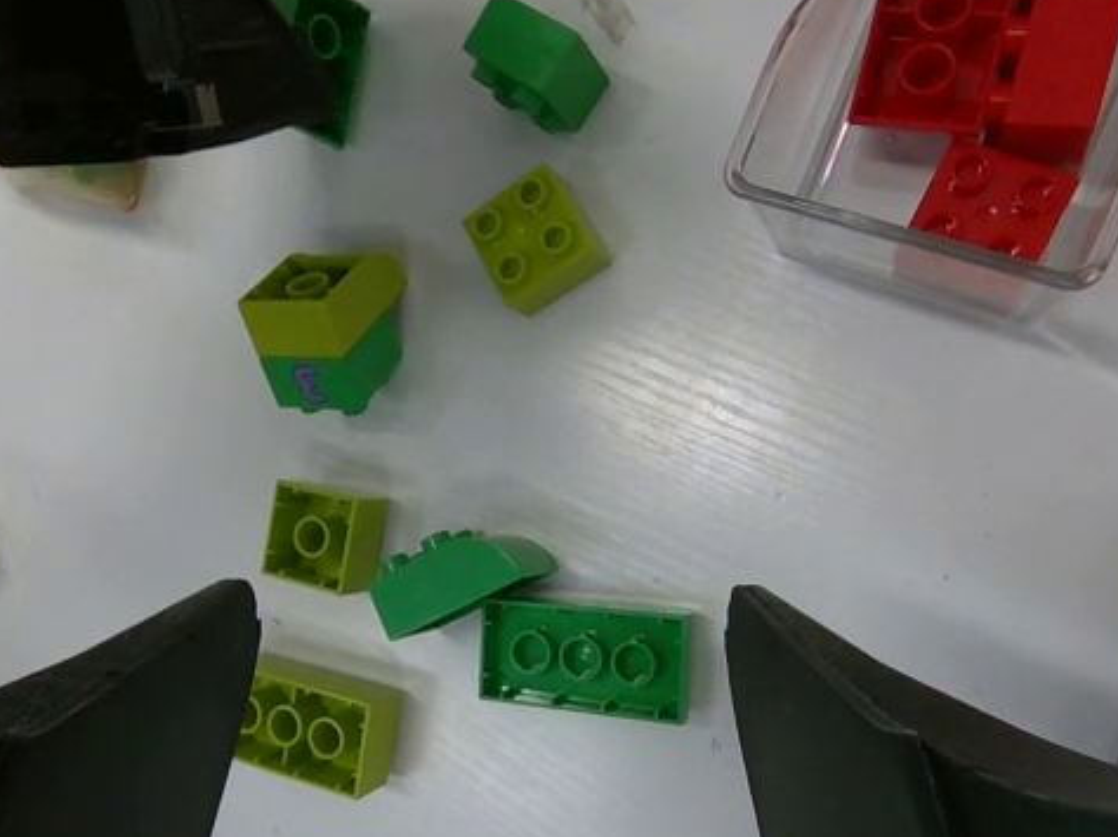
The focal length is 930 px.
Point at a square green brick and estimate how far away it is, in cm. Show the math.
Position in the image: (326, 534)
Edge pixels: (269, 528), (380, 549)
Apparent size = √((380 − 269)² + (549 − 528)²) = 113 px
Actual size ≈ 3.7 cm
Distance = focal length × actual size / apparent size = 930 × 3.7 / 113 = 30.5 cm
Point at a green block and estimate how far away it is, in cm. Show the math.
Position in the image: (541, 251)
Edge pixels: (503, 192), (565, 290)
Apparent size = √((565 − 503)² + (290 − 192)²) = 116 px
Actual size ≈ 3.4 cm
Distance = focal length × actual size / apparent size = 930 × 3.4 / 116 = 27.3 cm
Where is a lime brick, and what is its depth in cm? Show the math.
Position in the image: (321, 727)
Edge pixels: (305, 782), (336, 673)
Apparent size = √((336 − 305)² + (782 − 673)²) = 113 px
Actual size ≈ 3.6 cm
Distance = focal length × actual size / apparent size = 930 × 3.6 / 113 = 29.6 cm
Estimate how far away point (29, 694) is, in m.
0.096
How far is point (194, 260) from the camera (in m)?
0.343
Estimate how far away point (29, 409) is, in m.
0.373
